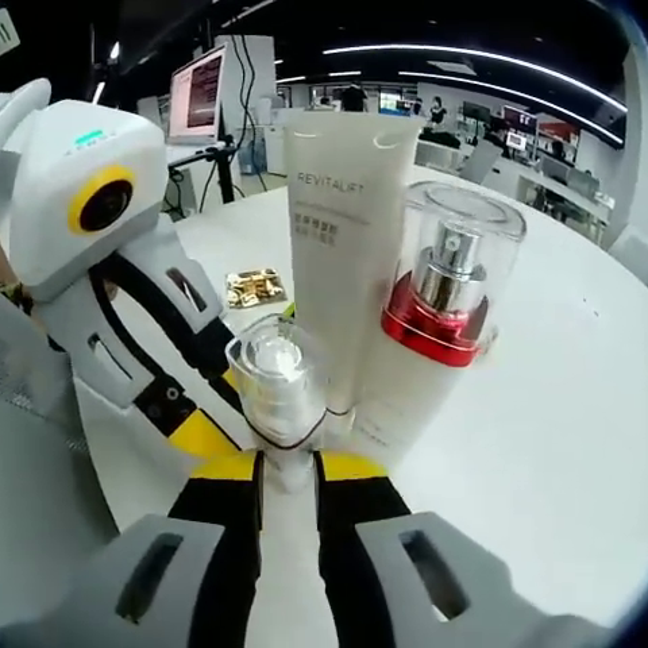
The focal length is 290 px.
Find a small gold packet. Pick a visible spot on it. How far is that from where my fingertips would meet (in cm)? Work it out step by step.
Where the fingertips would meet: at (314, 441), depth ~ 12.8 cm
Small gold packet: at (250, 289), depth ~ 32.3 cm
Forward = object depth - fingertip depth = 32.3 - 12.8 = 19.5 cm
Right of the fingertips ~ -5.7 cm
Down from the fingertips ~ -9.5 cm
Distance = sqrt(forward**2 + right**2 + down**2) = sqrt(19.5**2 + (-5.7)**2 + (-9.5)**2) = 22.4 cm
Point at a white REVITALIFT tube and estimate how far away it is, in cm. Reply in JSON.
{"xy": [350, 161], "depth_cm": 8.3}
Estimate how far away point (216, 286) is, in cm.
33.3
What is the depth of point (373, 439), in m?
0.14
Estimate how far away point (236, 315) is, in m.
0.29
